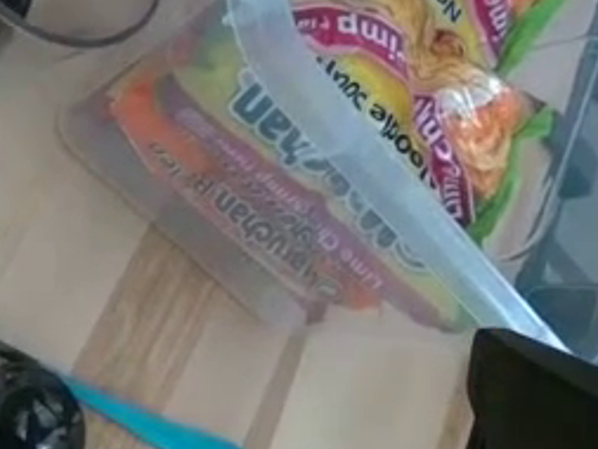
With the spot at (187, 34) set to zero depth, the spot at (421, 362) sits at 217 millimeters.
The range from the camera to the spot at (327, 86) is 184 millimeters.
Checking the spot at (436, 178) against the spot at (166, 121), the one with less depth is the spot at (166, 121).
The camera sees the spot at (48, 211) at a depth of 290 millimeters.
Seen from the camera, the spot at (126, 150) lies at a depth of 265 millimeters.
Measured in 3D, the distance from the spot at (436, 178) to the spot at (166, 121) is 97 millimeters.
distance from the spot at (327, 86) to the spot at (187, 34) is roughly 53 millimeters
